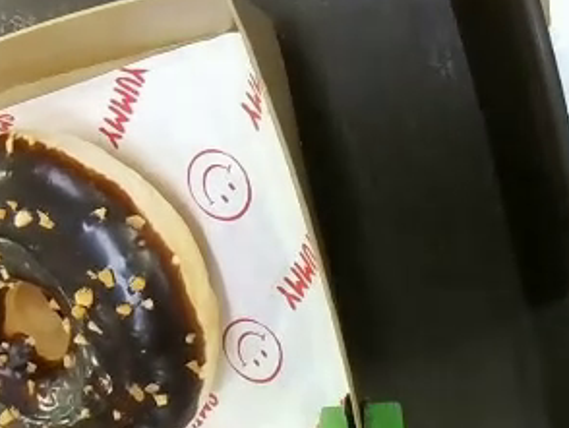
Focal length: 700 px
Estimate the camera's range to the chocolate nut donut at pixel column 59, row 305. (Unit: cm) ~15.6 cm
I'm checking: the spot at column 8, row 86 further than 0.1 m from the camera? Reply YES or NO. YES
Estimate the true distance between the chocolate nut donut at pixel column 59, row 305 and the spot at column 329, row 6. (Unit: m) ~0.095 m
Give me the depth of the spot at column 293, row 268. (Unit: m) ~0.152 m
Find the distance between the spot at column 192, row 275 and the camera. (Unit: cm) ~15.4 cm
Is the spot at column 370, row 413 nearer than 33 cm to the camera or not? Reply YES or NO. YES
